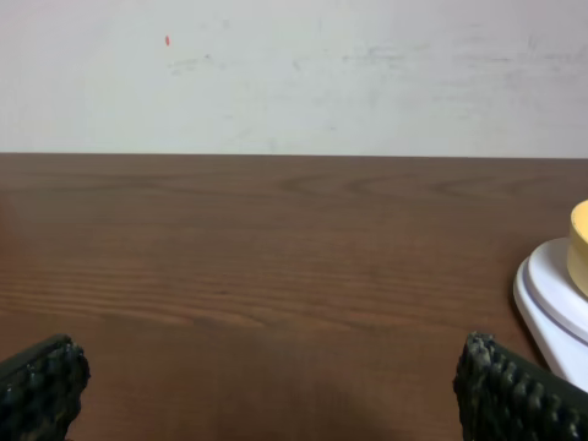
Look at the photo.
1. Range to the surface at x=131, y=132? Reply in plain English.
Looking through the camera, the surface at x=131, y=132 is about 598 mm away.
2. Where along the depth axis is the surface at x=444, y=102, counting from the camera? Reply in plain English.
In this image, the depth of the surface at x=444, y=102 is roughly 569 mm.
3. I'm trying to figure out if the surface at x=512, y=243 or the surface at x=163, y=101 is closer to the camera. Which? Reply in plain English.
The nearer to the camera, of the surface at x=512, y=243 and the surface at x=163, y=101, is the surface at x=512, y=243.
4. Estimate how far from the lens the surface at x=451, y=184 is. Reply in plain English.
The range from the camera to the surface at x=451, y=184 is 532 mm.
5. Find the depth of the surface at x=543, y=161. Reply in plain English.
From the viewpoint of this photo, the surface at x=543, y=161 is 597 mm away.
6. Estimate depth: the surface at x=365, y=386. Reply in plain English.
From the viewpoint of this photo, the surface at x=365, y=386 is 271 mm away.
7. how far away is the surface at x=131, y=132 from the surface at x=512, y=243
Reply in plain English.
The actual distance between the surface at x=512, y=243 and the surface at x=131, y=132 is close to 531 mm.
